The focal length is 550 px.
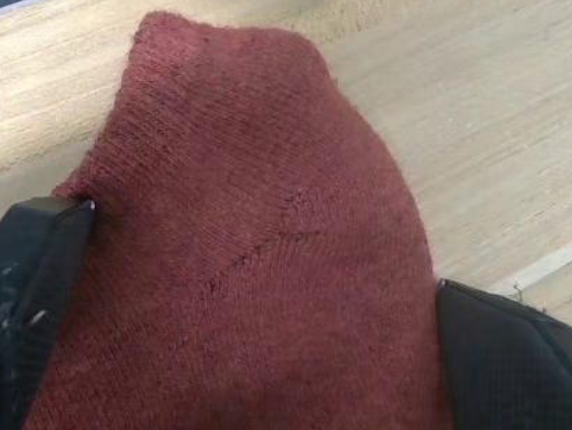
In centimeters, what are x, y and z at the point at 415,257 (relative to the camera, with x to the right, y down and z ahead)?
(2.5, 0.9, 11.0)

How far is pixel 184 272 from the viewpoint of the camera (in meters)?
0.096

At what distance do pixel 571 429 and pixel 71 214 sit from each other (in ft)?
0.243

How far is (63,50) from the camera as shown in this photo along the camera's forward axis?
0.123 m

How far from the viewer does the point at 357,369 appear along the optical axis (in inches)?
3.93

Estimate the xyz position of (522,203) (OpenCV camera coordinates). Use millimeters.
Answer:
(56, -3, 137)

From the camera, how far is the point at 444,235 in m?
0.130

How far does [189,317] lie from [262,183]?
2.8 centimetres

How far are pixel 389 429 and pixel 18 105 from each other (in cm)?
10.2

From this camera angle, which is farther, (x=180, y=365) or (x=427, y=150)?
(x=427, y=150)

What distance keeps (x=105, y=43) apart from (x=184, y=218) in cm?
5.5

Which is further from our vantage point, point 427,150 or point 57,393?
point 427,150

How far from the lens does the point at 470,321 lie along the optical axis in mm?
93

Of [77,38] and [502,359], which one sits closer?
[502,359]

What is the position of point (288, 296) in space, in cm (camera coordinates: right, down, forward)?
(0.0, 1.5, 9.9)

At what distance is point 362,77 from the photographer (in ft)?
0.458

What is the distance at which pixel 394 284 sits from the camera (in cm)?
10.6

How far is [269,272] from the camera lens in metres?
0.099

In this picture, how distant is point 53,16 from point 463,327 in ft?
0.362

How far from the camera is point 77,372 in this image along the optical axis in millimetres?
87
